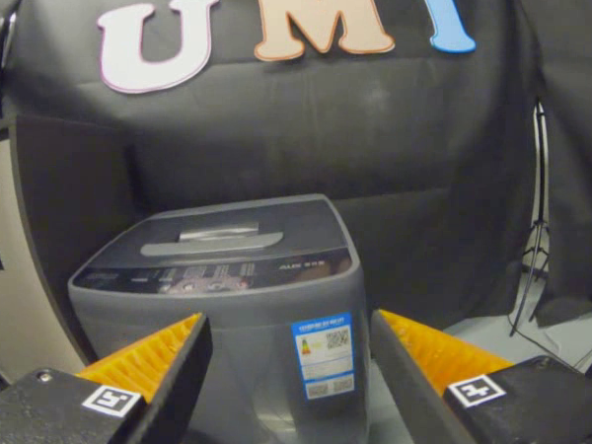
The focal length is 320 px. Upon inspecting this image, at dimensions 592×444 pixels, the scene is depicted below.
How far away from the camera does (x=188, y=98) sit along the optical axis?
52.1 centimetres

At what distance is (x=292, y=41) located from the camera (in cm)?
50.6

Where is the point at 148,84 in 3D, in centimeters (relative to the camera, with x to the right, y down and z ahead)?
(-27.8, -28.8, 50.8)

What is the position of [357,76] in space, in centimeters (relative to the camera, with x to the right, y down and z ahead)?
(11.6, -30.5, 53.2)

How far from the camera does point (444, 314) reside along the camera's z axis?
2.281 ft

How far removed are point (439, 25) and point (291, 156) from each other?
1.519ft

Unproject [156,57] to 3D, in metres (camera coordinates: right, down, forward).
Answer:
(-0.271, -0.354, 0.502)

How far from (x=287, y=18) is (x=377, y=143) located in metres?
0.329

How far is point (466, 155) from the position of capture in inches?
23.19

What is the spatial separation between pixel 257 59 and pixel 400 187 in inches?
15.24

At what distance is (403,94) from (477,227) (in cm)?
37.2

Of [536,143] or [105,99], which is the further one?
[536,143]

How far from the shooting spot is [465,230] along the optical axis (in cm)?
64.6

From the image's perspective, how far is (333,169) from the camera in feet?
1.872

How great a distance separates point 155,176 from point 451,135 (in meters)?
0.576

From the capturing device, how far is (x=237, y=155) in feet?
1.798

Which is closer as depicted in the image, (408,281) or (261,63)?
(261,63)

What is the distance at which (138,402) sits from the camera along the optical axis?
0.221 ft

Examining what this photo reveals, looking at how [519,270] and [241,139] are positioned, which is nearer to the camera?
[241,139]

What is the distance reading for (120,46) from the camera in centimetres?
48.3

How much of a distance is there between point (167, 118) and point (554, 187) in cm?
92.0
